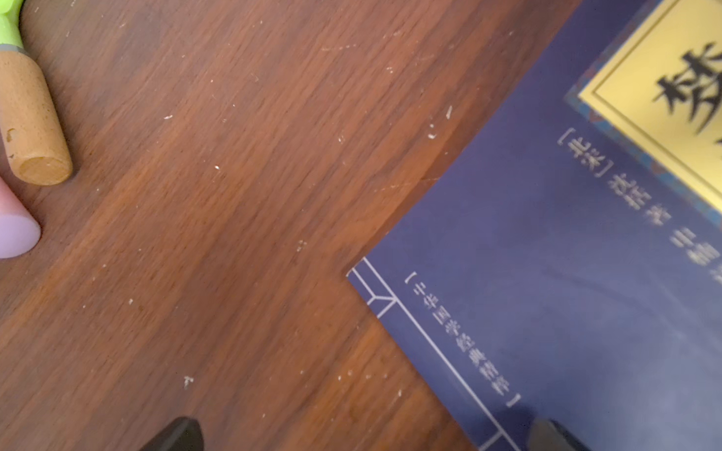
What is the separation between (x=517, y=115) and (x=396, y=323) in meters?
0.079

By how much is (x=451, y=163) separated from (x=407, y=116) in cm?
2.7

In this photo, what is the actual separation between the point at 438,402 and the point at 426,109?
10.0 cm

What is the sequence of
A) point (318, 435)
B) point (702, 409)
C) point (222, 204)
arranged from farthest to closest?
point (222, 204) → point (318, 435) → point (702, 409)

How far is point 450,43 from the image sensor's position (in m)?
0.133

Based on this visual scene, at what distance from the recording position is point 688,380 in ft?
0.271

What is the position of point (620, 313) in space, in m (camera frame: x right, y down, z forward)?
(0.073, 0.023, 0.091)

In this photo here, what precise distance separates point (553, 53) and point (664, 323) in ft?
0.276

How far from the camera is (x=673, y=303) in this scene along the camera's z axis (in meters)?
0.086

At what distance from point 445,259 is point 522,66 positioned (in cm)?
7.3

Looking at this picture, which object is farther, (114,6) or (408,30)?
(114,6)

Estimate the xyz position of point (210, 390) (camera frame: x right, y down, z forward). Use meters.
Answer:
(-0.062, 0.064, 0.137)

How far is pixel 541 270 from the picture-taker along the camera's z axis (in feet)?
0.331

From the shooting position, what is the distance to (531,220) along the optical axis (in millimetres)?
105

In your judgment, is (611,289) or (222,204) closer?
(611,289)

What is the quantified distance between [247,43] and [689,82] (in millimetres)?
168

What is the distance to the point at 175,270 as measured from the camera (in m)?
0.152

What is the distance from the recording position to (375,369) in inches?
4.67

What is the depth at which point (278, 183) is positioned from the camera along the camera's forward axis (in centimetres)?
14.5

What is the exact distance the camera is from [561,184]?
4.05 inches

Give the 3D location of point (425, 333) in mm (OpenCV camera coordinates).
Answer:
(22, 35, 112)

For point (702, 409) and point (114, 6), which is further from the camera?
point (114, 6)

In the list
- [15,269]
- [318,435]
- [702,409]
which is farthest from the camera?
[15,269]
